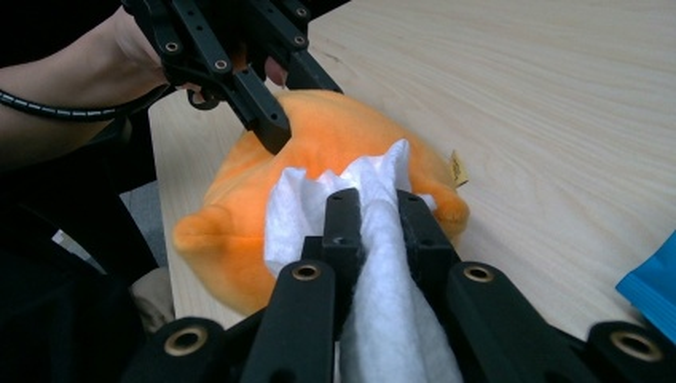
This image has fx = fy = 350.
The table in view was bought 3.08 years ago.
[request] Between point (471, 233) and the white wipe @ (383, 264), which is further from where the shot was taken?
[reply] Point (471, 233) is the more distant one.
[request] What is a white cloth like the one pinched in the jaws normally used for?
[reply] Wiping or cleaning things.
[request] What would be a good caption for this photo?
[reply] Two black grippers at work on a soft orange plush on a table.
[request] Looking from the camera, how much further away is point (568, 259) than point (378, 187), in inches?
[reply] 2.8 inches.
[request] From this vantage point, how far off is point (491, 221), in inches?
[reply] Close to 8.5 inches.
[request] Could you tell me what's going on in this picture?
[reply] A black gripper holds a white cloth against an orange plush toy on a pale wooden table, while a second black gripper, with a person's arm beside it, reaches in from the top left.
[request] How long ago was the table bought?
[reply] The table was bought 3.08 years ago.
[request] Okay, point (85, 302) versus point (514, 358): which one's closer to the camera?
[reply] It looks like point (514, 358) is nearer.
